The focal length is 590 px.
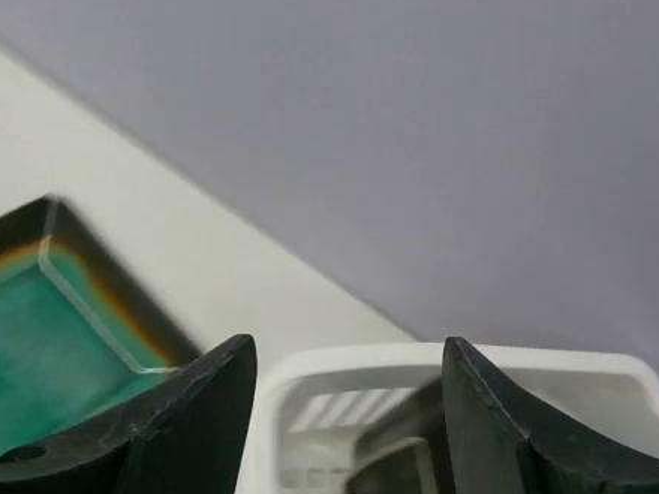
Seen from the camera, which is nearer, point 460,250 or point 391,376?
point 391,376

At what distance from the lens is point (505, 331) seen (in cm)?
48.6

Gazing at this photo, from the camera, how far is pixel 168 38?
0.471 meters

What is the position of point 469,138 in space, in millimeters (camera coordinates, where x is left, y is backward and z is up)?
(-91, -379, 70)

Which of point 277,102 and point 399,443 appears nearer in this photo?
point 399,443

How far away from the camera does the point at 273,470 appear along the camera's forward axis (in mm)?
316

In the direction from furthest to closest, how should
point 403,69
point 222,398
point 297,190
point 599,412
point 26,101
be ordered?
point 26,101, point 297,190, point 599,412, point 403,69, point 222,398

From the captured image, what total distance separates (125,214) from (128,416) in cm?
46.2

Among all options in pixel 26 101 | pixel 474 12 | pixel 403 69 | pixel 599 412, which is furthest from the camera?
pixel 26 101

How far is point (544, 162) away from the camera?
0.360m

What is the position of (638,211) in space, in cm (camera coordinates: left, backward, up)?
(-18.8, -34.5, 2.2)

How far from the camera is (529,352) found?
1.339ft

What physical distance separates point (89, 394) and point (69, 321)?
0.061 m

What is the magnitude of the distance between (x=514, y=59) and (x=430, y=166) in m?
0.103

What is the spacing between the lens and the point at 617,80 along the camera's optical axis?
30.3 cm

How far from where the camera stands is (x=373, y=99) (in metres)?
0.401

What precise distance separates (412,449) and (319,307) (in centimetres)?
22.9

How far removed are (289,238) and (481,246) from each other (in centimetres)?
19.5

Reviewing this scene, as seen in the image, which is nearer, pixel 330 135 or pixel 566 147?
pixel 566 147

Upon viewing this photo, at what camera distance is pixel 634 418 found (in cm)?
40.6

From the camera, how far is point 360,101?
409mm

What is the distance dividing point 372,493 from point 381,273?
0.690 feet

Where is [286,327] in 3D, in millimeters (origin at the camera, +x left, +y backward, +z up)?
(37, -518, -71)
